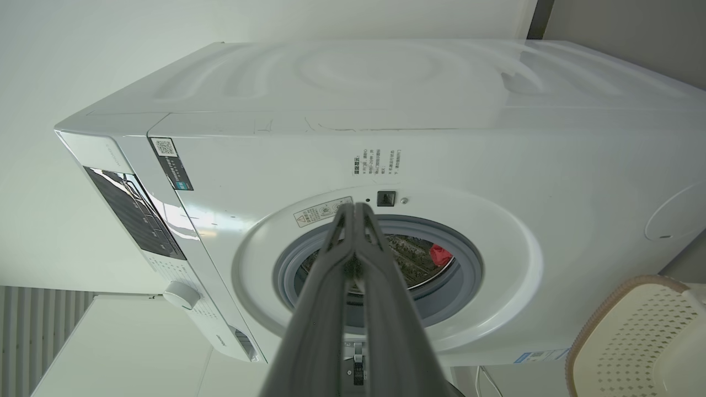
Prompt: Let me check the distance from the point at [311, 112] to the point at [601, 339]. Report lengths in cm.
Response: 58.0cm

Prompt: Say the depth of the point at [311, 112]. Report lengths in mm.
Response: 293mm

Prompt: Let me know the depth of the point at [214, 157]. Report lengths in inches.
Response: 10.9in

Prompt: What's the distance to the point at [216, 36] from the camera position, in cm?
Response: 70.8cm

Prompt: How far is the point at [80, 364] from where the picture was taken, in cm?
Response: 120.2cm

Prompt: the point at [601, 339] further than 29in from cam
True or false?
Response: False

